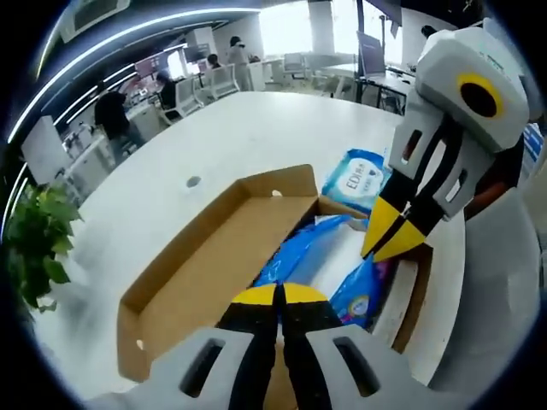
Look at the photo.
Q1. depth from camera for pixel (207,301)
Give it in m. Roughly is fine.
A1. 0.15

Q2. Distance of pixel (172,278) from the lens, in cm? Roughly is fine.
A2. 22

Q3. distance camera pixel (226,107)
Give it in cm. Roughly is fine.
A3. 78

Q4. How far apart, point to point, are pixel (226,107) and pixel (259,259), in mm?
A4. 846

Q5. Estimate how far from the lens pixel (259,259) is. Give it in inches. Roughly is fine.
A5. 7

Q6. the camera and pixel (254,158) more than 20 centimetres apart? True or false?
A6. True.

